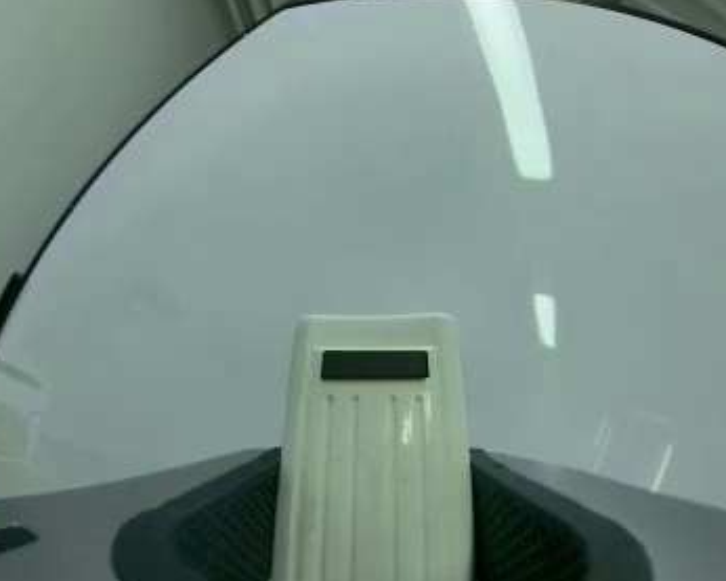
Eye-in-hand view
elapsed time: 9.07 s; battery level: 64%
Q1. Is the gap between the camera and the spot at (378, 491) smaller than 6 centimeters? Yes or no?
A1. No.

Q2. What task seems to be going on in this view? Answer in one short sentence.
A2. No clear task can be made out, as nothing is visibly being handled.

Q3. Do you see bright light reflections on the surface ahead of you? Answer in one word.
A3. Yes

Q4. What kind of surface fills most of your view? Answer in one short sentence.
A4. It is a smooth, glossy, pale grey surface with a curved dark edge.

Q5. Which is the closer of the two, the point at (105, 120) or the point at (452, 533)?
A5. The point at (452, 533).

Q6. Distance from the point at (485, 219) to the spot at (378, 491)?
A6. Approximately 12.5 centimeters.

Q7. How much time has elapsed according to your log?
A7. 9.07 s

